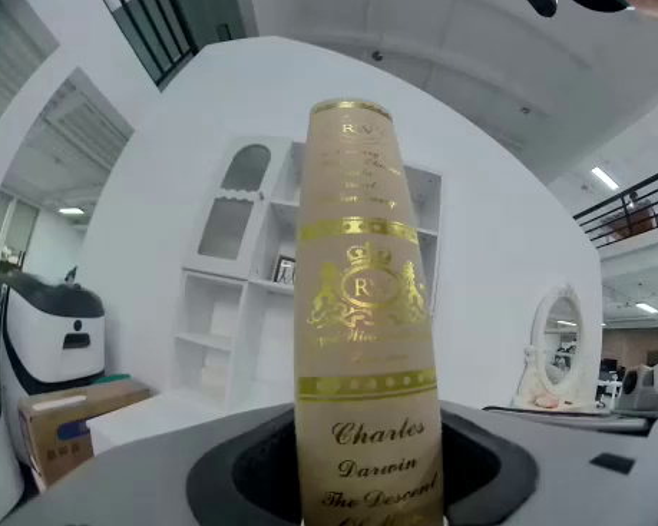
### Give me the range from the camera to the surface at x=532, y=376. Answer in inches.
30.5 inches.

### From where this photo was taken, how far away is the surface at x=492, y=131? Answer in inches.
87.5 inches.

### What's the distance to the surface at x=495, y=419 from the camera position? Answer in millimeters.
53 millimeters.

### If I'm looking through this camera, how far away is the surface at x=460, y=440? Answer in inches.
2.1 inches.

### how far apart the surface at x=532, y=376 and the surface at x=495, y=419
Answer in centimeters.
139.6 centimeters.

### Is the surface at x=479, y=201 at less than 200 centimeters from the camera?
Yes.

